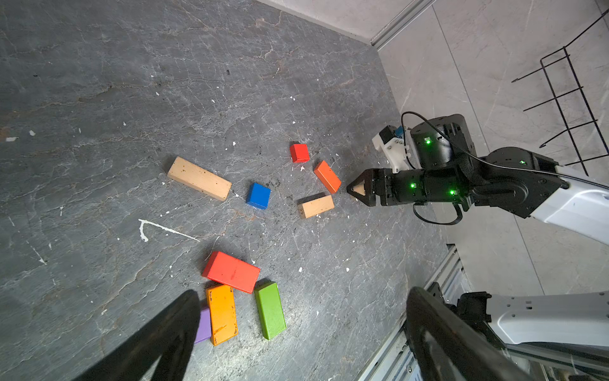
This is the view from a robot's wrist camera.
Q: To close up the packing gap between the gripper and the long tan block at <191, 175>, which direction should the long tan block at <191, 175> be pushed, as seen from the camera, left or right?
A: right
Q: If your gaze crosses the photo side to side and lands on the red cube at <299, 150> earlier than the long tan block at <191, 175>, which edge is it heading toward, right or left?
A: left
